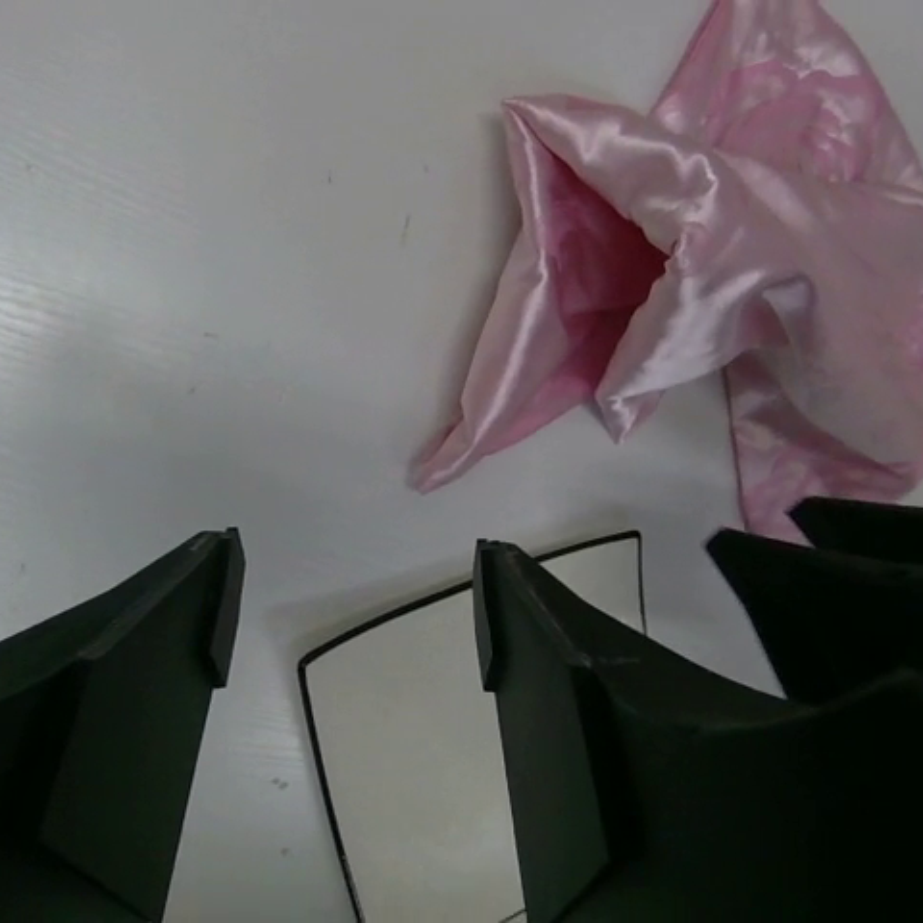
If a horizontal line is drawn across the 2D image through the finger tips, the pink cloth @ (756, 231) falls above it.
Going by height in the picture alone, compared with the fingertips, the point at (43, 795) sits lower.
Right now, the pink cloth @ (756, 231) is 25 centimeters from the gripper tips.
